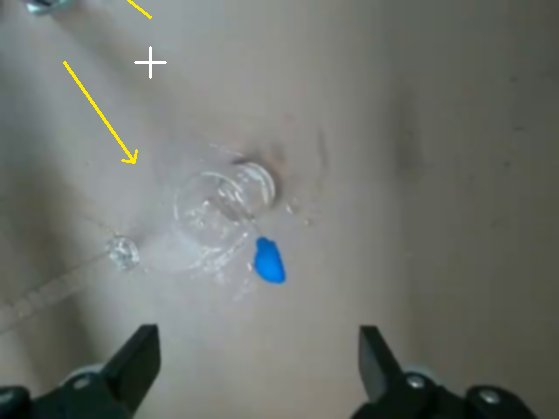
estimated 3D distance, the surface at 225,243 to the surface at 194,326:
16.8 cm
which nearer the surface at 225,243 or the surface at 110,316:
The surface at 225,243
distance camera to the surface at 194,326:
57.4 cm
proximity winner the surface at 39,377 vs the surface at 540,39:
The surface at 540,39
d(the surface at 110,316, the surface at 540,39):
74.6 cm
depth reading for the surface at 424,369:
49.8 cm
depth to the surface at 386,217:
45.5 cm
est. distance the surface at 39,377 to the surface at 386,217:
76.6 cm
